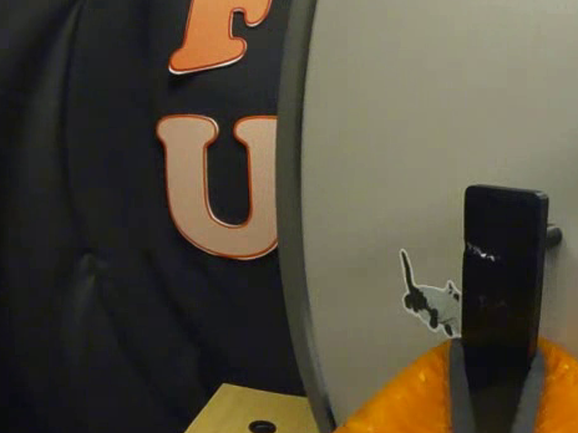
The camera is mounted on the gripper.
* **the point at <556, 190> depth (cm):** 9
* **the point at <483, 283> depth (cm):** 10
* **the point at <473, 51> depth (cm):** 10
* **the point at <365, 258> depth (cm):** 15
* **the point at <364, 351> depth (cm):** 16
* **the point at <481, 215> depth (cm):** 10
